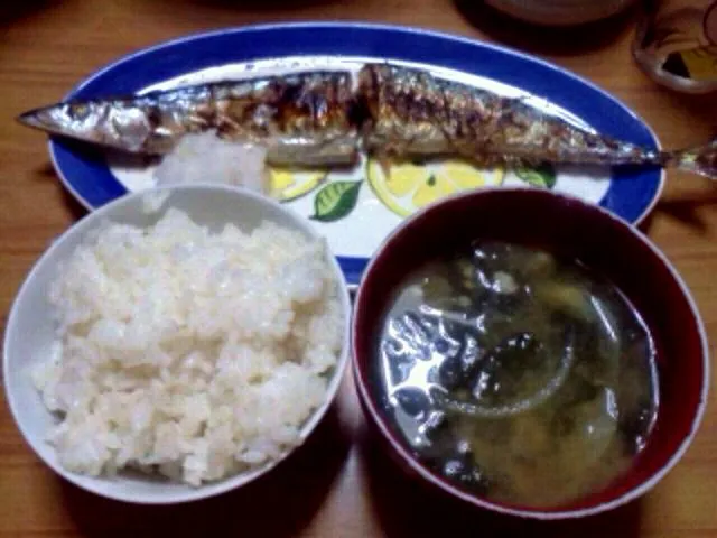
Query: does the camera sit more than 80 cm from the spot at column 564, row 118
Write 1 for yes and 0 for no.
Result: 0
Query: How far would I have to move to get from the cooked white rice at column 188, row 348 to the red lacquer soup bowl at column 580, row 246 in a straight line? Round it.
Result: ~13 cm
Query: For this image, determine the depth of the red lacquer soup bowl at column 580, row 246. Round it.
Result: ~47 cm
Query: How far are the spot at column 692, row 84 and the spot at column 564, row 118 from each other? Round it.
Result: ~6 cm
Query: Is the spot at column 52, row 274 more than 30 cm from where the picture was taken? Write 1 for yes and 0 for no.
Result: 1
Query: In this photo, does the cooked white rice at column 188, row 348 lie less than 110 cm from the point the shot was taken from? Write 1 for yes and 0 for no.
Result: 1
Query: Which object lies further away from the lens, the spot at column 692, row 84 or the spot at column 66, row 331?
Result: the spot at column 692, row 84
